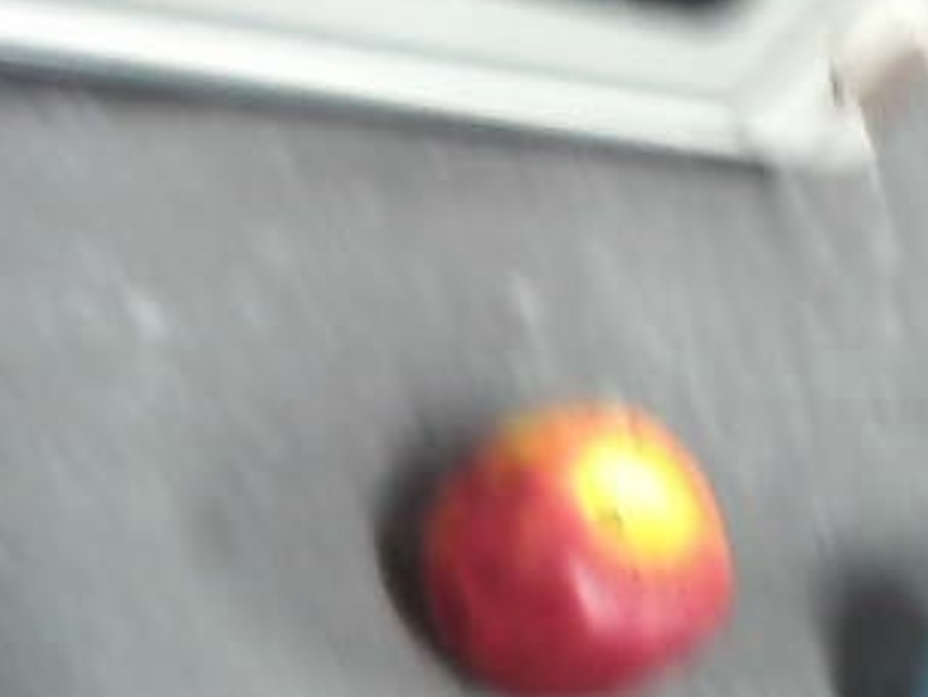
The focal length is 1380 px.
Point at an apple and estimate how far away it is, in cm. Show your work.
Position in the image: (579, 549)
Endpoints: (424, 599), (719, 511)
Size in the image = √((719 - 424)² + (599 - 511)²) = 308 px
True size ≈ 7.8 cm
Depth = focal length · true size / size in the image = 1380 · 7.8 / 308 = 34.9 cm
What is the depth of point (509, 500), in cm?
32.8
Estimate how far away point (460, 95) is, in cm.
42.5
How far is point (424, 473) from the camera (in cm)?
38.9
